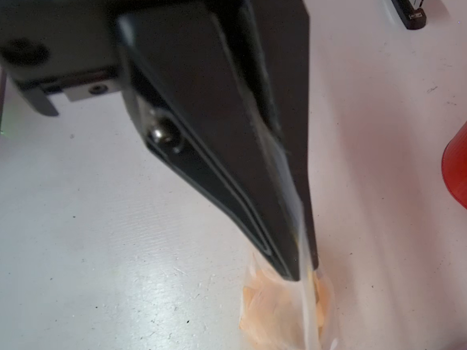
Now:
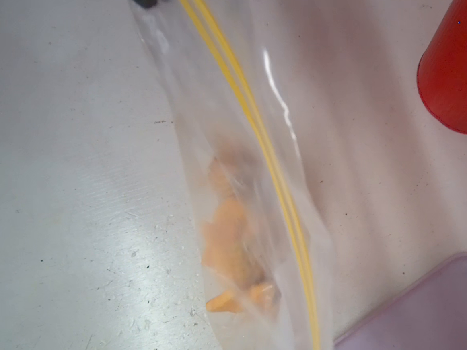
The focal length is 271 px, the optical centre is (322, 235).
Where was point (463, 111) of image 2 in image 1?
out of view
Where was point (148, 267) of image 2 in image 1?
[188, 322]
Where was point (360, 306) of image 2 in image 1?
out of view
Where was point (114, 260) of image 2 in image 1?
[159, 312]
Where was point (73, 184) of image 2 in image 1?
[133, 240]
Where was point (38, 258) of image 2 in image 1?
[94, 305]
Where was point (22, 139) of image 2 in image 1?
[97, 197]
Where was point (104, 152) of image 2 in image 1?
[163, 214]
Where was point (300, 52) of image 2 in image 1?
[338, 137]
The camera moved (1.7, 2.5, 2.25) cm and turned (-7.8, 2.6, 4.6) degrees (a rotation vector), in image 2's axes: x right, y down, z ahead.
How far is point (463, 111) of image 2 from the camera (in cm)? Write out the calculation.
Same point in image 1: out of view, so can't triangulate
Depth ≈ 25.3 cm
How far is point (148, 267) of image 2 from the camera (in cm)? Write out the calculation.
Same point in image 1: (188, 322)
Lens distortion: small, but non-square pixels can throw off triangulation
Depth ≈ 22.5 cm
